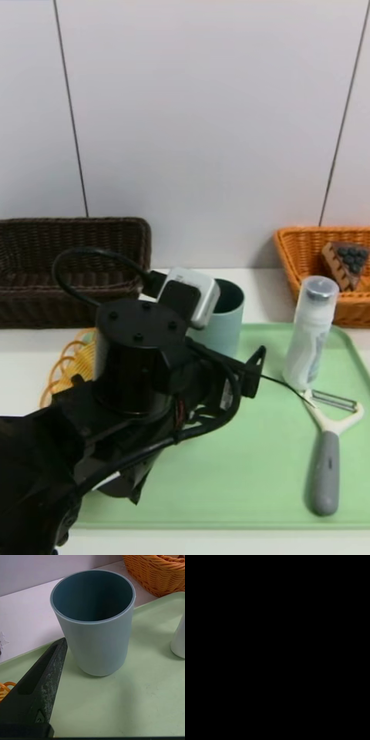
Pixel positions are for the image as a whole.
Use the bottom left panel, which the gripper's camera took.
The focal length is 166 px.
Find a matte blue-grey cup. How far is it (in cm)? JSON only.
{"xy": [97, 631], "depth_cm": 12.9}
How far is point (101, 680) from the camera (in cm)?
21.0
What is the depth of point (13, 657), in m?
0.234
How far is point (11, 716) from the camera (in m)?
0.062
